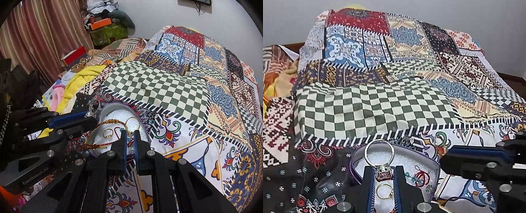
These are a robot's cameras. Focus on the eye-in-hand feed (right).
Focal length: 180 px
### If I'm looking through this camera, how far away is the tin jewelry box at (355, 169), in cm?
18.5

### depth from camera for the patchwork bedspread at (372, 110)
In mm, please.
273

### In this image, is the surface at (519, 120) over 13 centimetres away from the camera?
Yes.

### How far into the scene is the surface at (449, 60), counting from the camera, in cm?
65.1

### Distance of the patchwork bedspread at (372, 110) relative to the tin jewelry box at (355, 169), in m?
0.108

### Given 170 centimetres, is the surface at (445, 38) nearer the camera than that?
Yes.

